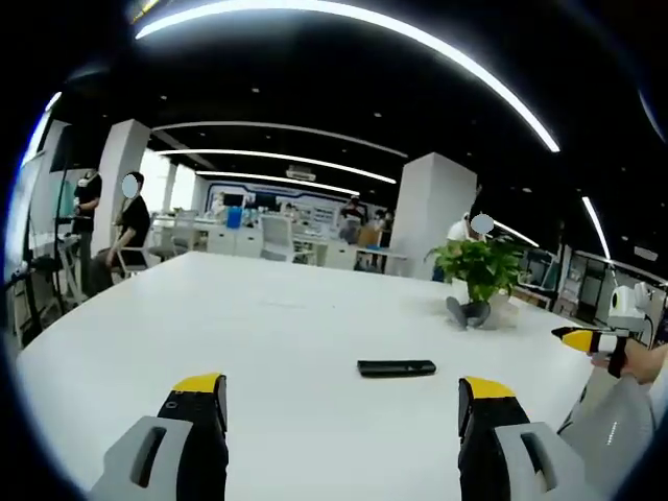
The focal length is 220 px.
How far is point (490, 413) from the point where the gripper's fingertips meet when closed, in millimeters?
89

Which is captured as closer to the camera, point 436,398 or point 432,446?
point 432,446

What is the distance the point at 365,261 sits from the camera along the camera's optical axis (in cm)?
343.9

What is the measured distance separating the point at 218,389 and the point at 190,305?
1.566ft

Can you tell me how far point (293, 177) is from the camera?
4354 mm

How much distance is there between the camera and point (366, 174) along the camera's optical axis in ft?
14.246

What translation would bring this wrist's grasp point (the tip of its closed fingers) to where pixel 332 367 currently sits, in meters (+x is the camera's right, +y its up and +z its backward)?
(-0.020, -0.119, -0.226)

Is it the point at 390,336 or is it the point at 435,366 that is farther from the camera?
the point at 390,336

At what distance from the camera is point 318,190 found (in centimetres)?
456.3

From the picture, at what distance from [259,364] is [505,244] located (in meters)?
0.856

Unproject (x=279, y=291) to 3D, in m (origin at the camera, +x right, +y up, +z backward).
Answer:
(-0.211, -0.074, -0.678)

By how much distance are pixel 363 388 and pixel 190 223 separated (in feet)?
8.743

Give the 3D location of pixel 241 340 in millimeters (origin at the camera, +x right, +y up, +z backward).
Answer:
(-194, -135, -365)

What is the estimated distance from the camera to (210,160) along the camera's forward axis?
3957mm

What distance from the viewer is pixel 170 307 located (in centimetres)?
39.5

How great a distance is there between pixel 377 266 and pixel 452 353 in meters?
3.039

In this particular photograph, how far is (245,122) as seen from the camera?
2586mm

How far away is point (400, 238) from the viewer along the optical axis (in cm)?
342.2

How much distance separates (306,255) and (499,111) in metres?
2.843

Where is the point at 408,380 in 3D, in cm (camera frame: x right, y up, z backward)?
(11.0, -19.5, -33.8)

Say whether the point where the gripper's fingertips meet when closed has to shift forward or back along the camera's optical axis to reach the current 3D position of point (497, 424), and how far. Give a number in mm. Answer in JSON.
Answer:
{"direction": "back", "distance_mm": 71}

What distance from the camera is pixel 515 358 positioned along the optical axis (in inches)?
16.53

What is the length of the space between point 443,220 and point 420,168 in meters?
0.934

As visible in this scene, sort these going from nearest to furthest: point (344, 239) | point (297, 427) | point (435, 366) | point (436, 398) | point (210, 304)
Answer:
1. point (297, 427)
2. point (436, 398)
3. point (435, 366)
4. point (210, 304)
5. point (344, 239)

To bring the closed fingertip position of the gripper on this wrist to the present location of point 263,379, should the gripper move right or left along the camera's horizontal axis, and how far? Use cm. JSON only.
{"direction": "left", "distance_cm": 11.9}

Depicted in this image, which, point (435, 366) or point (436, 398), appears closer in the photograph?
point (436, 398)

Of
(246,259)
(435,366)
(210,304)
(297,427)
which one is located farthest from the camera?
(246,259)
